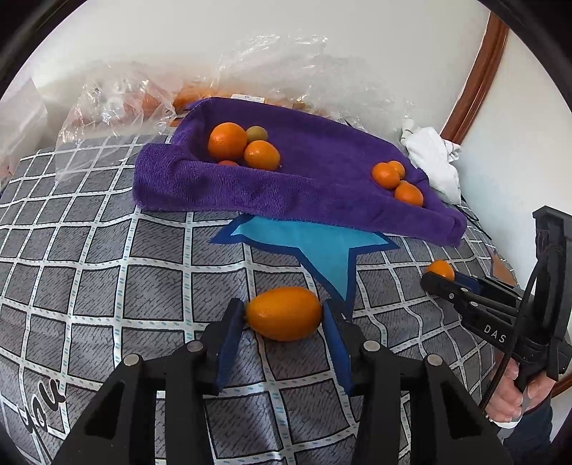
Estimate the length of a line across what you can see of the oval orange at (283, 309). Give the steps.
Actual size ≈ 3.0 cm
Edges: (283, 286), (285, 342)
Size in pixels = sqrt((285 - 283)^2 + (342 - 286)^2) = 56 px
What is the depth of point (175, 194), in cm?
14.5
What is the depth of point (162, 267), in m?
0.122
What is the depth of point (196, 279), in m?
0.128
